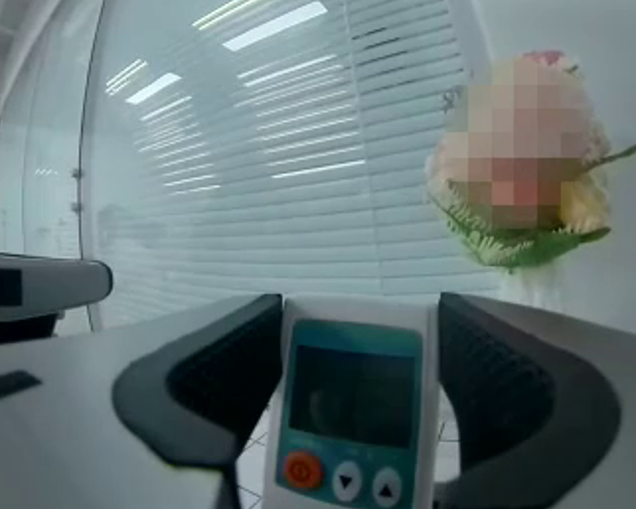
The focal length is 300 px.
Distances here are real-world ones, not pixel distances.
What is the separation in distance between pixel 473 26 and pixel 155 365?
381 mm

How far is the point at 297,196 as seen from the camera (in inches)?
17.43

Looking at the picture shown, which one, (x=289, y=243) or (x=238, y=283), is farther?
(x=238, y=283)

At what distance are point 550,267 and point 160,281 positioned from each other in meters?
0.69

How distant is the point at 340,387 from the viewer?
0.10m

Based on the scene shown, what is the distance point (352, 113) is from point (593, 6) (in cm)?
33.3

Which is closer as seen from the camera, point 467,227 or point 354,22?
point 467,227

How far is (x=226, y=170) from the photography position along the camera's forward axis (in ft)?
1.66

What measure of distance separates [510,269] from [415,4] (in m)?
0.36

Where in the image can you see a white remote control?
(352,431)

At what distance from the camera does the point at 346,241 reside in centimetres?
41.7

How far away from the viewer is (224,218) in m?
0.52

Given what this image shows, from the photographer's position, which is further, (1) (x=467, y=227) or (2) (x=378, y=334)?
(1) (x=467, y=227)

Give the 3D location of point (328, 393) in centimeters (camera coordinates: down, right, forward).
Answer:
(4.8, 0.3, 10.6)

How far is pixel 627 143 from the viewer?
190 mm

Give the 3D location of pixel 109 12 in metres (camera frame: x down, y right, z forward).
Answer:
(-0.750, -0.768, 0.708)

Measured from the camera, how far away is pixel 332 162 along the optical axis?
0.40 m

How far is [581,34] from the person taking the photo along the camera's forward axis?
18.0 cm
